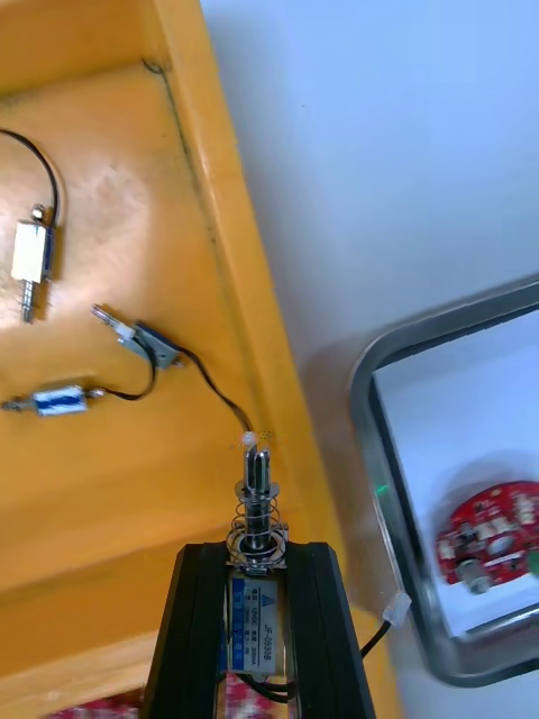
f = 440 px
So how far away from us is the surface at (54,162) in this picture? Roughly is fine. 23cm
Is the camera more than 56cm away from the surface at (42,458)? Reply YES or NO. NO
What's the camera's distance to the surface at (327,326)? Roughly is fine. 26cm
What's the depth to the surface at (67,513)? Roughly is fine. 27cm
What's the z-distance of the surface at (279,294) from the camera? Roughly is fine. 26cm
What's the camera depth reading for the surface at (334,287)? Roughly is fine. 26cm
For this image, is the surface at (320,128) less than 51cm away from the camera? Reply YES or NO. YES
